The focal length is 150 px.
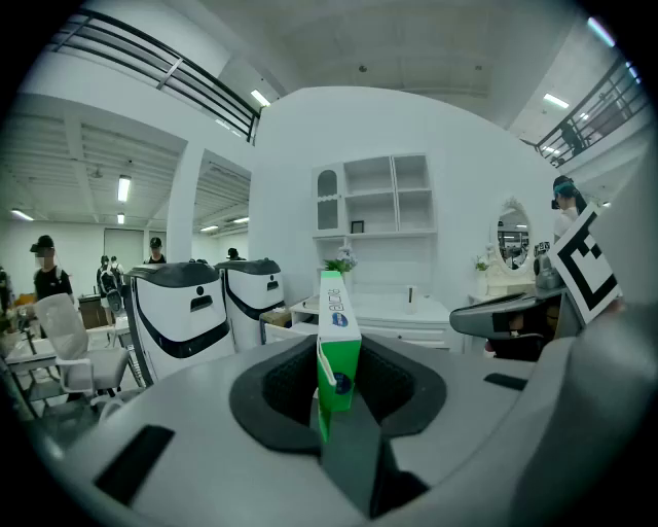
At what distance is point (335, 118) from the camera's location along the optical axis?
4.577ft

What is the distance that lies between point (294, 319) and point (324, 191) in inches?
41.30

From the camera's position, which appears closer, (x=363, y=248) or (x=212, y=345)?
(x=212, y=345)

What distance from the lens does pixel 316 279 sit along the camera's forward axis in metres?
1.349

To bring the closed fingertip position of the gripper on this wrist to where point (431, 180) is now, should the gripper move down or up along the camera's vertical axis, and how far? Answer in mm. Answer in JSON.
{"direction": "up", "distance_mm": 681}

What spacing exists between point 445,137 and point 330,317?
1.835m

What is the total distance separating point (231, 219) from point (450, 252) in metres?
4.870

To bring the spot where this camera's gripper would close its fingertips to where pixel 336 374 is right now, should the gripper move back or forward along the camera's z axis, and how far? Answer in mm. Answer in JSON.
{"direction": "back", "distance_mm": 20}

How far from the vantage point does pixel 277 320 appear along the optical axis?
1021 millimetres

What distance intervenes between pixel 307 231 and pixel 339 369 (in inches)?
62.10

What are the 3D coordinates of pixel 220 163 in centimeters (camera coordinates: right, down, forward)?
(-139.3, -125.4, 153.6)

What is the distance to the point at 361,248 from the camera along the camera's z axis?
4.709 feet

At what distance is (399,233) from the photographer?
1.089 m

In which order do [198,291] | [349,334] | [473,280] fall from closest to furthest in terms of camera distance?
[349,334] → [198,291] → [473,280]

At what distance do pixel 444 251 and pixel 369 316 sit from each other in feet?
2.999

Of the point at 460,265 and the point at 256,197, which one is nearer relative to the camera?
the point at 460,265

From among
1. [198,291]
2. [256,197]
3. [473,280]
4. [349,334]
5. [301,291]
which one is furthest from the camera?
[256,197]

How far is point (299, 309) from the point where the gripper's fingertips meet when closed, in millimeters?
939

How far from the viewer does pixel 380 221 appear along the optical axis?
1.352 m

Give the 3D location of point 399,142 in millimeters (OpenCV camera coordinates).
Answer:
(649, -1121, 1178)

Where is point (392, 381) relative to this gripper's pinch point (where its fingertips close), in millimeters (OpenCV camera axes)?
(24, 8, -45)

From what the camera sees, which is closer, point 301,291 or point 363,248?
point 363,248

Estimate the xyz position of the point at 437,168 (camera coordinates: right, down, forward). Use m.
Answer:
(0.944, -0.824, 1.087)

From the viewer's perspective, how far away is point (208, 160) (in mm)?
1401

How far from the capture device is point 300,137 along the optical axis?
1578mm

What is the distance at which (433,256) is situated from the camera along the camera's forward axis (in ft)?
3.990

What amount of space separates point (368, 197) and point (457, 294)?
115.0cm
